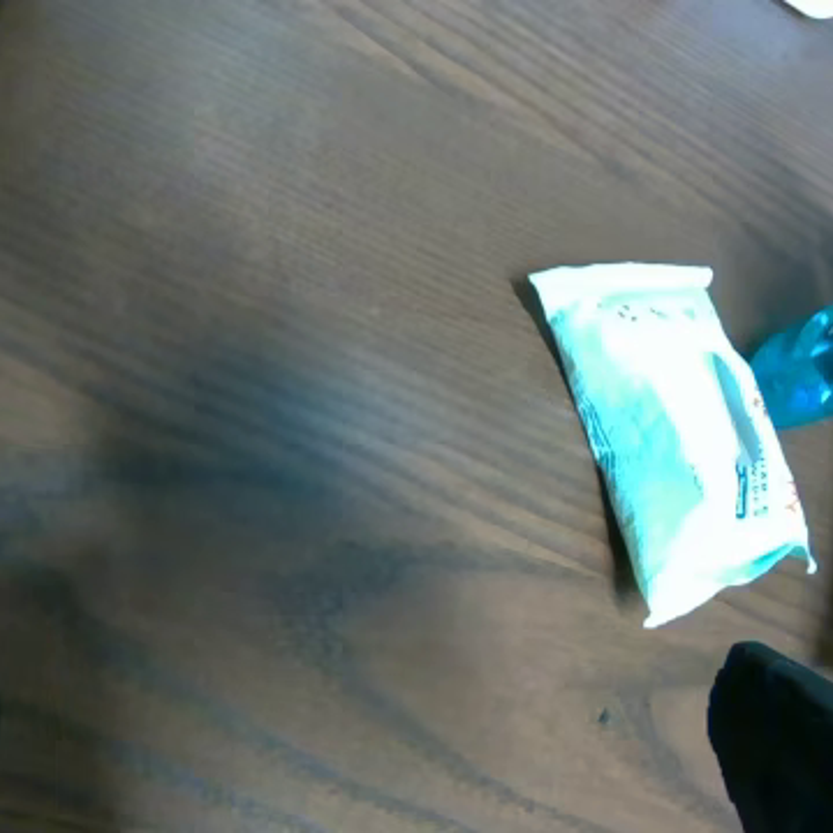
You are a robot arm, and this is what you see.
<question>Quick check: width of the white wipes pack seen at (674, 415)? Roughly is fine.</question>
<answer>6 cm.</answer>
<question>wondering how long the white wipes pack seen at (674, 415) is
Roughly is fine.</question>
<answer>11 cm.</answer>
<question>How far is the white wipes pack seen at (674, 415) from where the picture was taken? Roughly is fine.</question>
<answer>24 cm.</answer>
